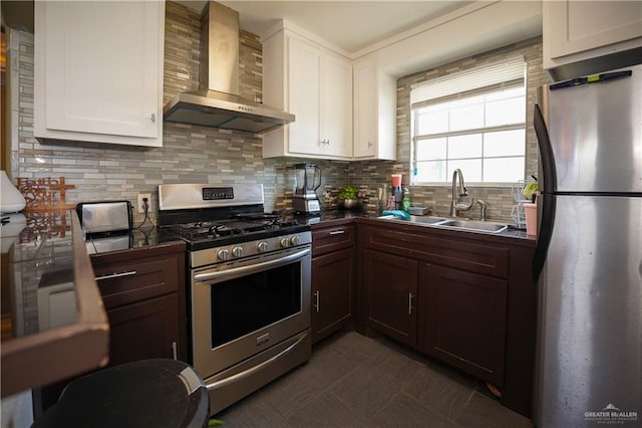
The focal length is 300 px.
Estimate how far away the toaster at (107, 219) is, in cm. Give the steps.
Edge pixels: (79, 221), (133, 217)
Actual span ≈ 30.5 cm
Span in the image = √((133 − 79)² + (221 − 217)²) = 54 px
Depth = focal length × actual span ÷ span in the image = 300 × 30.5 ÷ 54 = 169.4 cm
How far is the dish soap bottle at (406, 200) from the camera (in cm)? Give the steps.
Edge pixels: (407, 187), (405, 211)
Actual span ≈ 21.0 cm
Span in the image = √((407 − 405)² + (211 − 187)²) = 24 px
Depth = focal length × actual span ÷ span in the image = 300 × 21.0 ÷ 24 = 262.5 cm
